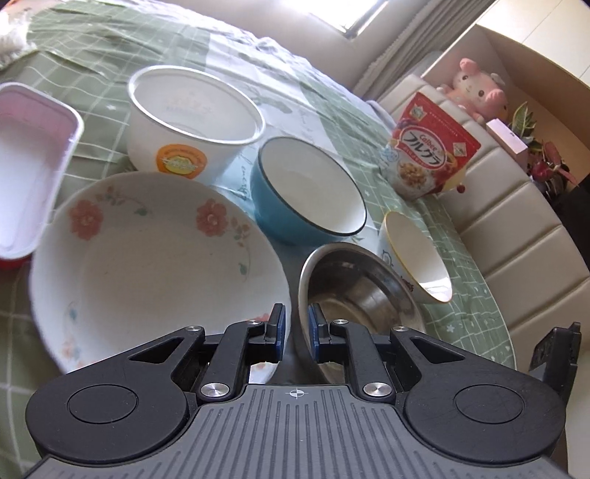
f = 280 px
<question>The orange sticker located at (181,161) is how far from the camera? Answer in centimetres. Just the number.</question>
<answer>21.4</answer>
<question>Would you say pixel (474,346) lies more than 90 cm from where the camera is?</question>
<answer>nope</answer>
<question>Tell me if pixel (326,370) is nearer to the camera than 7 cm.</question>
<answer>nope</answer>
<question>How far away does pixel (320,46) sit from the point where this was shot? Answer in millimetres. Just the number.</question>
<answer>1715</answer>
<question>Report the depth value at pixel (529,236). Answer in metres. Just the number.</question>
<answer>0.607</answer>
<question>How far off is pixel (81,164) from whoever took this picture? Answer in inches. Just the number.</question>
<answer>7.7</answer>
